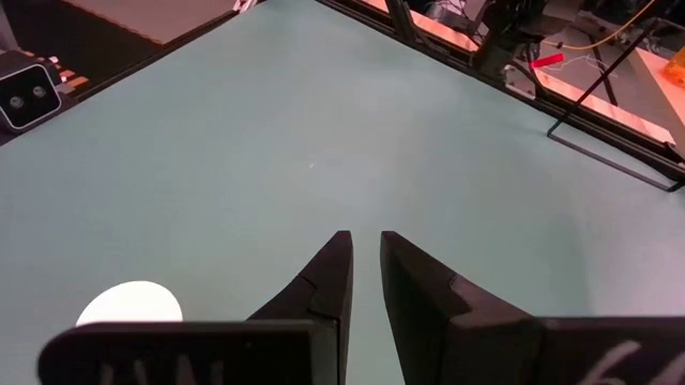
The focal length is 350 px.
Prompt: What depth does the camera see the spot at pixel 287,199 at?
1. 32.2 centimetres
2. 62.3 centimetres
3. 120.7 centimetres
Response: 1.

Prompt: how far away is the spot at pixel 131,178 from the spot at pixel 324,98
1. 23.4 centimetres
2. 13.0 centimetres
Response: 1.

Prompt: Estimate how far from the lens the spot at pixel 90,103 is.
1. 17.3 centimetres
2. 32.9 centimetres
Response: 2.

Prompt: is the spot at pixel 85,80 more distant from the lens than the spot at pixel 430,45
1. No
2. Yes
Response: 1.

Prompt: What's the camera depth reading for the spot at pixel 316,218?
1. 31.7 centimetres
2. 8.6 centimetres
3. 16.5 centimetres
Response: 1.

